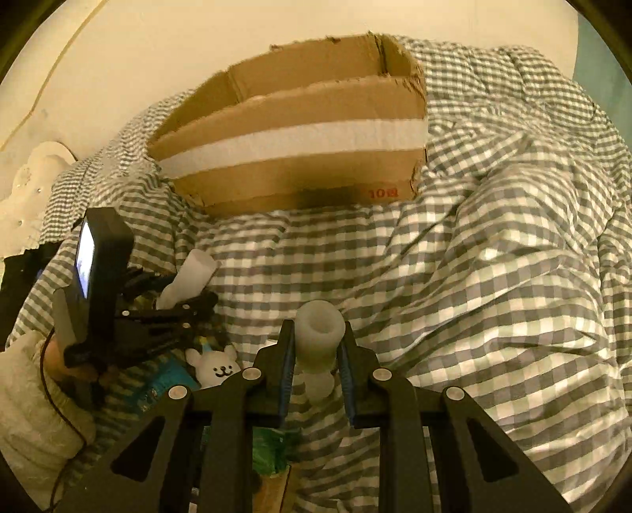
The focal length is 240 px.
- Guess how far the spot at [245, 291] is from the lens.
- 23.4 cm
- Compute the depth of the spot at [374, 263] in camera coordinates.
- 21.4 cm
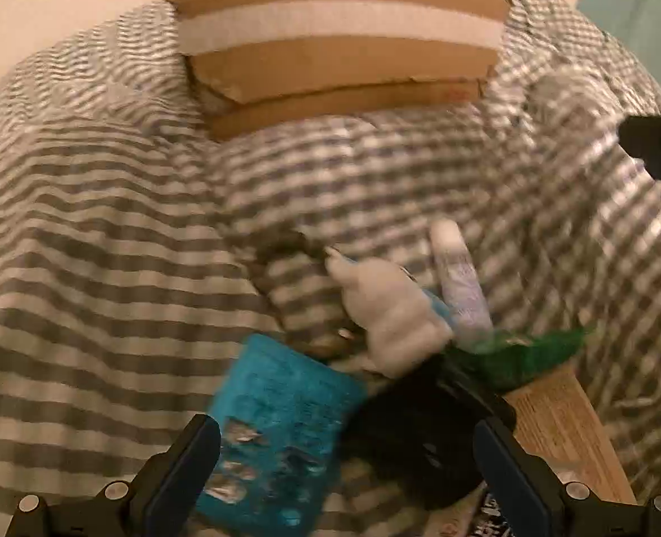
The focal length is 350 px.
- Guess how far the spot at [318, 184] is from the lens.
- 23.0 cm
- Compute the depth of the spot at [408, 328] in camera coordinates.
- 15.9 cm
